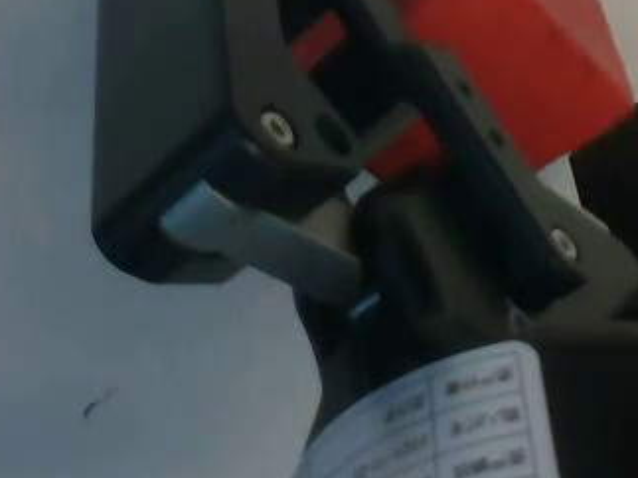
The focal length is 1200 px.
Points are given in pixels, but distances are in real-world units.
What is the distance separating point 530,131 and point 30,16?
116 millimetres

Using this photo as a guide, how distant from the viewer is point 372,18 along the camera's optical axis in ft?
0.582

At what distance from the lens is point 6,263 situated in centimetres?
32.5

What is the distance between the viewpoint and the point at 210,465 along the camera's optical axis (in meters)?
0.395

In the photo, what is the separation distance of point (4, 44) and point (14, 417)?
14.1 centimetres

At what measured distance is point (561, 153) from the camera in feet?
0.776

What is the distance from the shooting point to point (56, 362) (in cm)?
35.5

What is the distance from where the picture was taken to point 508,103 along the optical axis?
224 millimetres

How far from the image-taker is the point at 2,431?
377 mm

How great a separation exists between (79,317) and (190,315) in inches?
1.22

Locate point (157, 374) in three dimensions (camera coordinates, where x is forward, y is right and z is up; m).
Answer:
(0.361, -0.048, -0.040)

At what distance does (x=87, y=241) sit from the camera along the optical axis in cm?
32.0

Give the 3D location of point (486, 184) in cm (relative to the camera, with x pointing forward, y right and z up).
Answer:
(15.9, 2.2, 0.7)

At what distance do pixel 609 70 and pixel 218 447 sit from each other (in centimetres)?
20.8

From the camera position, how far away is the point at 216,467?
0.396 m

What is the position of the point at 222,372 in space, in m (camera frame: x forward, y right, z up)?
(0.362, -0.029, -0.040)

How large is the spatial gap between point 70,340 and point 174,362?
1.23 inches
